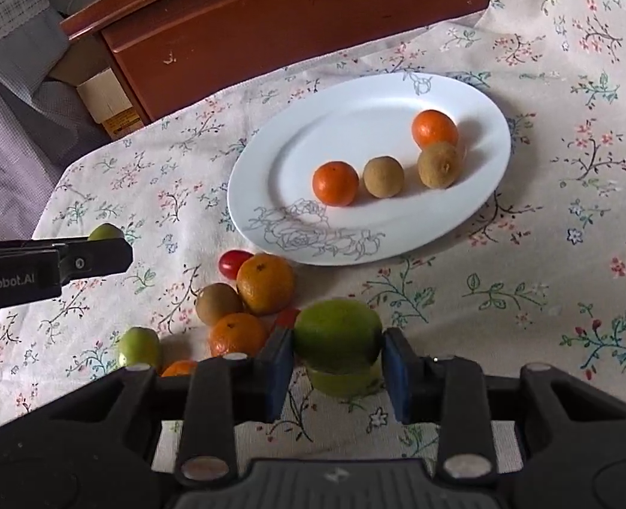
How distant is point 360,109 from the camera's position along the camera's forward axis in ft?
1.17

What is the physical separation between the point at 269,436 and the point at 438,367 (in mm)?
134

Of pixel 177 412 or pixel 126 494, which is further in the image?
pixel 177 412

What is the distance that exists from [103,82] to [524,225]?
589mm

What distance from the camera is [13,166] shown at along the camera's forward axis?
0.56m

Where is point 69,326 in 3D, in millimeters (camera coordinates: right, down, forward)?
(-191, 58, 311)

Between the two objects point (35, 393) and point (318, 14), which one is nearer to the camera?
point (35, 393)

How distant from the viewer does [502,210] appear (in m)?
0.25

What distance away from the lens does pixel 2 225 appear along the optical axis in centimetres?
59.7

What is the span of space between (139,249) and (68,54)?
50.1 cm

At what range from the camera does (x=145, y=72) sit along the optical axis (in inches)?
17.14

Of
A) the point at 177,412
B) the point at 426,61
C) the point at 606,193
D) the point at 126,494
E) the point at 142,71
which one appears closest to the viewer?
the point at 126,494

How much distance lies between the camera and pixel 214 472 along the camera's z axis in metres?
0.06

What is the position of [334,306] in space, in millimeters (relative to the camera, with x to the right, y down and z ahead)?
(7, 17, 145)

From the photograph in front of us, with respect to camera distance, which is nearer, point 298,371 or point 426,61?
point 298,371

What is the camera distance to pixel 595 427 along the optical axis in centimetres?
5.9

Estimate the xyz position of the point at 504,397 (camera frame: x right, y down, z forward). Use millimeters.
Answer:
(40, 31, 86)

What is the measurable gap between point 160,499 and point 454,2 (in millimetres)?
465

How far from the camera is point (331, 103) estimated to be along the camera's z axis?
366 mm

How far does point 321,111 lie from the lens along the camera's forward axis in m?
0.36

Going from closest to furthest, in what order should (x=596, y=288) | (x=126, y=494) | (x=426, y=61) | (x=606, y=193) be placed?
(x=126, y=494) → (x=596, y=288) → (x=606, y=193) → (x=426, y=61)

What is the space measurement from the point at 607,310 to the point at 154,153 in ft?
1.39

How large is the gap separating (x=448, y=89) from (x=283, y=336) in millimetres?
269
